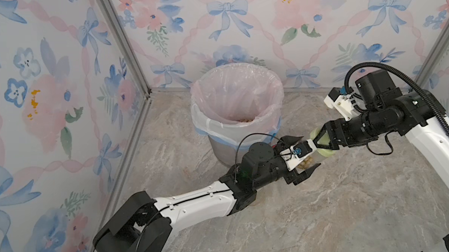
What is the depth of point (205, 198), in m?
0.552
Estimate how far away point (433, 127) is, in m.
0.480
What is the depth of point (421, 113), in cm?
49.1
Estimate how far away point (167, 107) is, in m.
1.177
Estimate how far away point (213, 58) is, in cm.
114.3
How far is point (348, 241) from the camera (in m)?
0.839
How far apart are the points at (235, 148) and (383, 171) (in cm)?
54.1
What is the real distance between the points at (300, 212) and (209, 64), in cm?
68.1
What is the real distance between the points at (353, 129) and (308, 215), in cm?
38.9
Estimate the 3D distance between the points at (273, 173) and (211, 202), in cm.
18.8
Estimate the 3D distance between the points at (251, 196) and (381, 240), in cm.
47.0
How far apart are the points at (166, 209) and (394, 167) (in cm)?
81.6
